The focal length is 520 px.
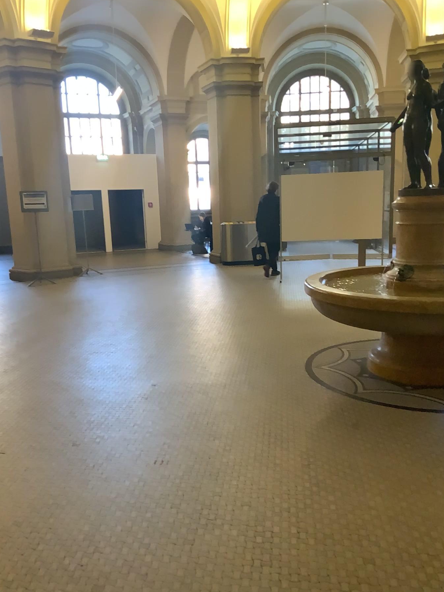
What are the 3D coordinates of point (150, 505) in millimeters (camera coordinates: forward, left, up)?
(2666, 363, -1060)

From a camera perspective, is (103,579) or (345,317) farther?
(345,317)

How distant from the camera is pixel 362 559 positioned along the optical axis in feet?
7.27

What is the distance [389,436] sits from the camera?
3335 mm

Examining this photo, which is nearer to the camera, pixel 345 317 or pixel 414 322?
pixel 414 322

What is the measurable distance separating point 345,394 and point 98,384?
6.66ft

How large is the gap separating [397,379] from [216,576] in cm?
252

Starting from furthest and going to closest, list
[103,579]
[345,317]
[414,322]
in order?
1. [345,317]
2. [414,322]
3. [103,579]

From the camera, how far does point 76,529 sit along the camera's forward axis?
2486 mm

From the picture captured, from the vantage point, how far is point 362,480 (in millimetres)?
2829

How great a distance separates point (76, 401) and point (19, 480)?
1148 millimetres

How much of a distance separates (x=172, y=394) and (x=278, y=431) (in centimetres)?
104

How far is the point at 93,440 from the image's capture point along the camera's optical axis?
11.2ft

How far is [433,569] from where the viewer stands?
2.14 metres

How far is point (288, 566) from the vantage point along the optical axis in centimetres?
219

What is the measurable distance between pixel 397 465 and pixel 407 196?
2.25m

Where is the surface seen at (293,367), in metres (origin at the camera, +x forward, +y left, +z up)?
(4.70, -0.64, -0.64)

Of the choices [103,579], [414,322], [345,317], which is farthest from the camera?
[345,317]

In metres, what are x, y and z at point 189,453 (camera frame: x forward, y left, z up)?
(3.20, 0.20, -0.96)

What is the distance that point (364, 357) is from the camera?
16.0 feet

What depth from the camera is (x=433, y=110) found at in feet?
14.3

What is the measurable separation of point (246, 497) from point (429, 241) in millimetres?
2625
